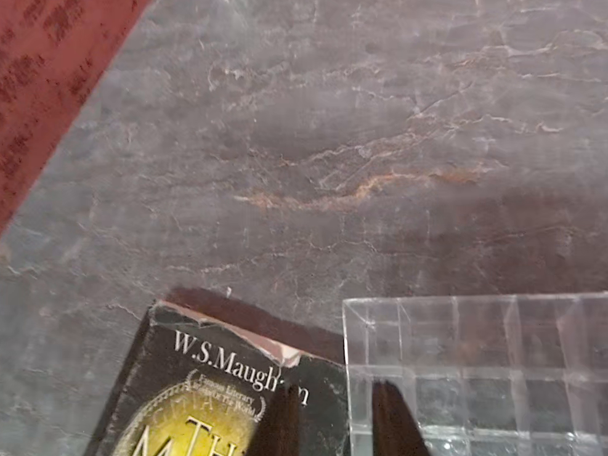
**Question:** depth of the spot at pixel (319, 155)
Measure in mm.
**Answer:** 305 mm

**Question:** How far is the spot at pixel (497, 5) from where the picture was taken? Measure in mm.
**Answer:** 298 mm

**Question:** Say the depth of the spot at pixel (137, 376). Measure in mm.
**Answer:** 273 mm

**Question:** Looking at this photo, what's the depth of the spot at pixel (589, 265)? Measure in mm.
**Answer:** 225 mm

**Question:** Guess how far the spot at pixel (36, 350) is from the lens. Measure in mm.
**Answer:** 327 mm

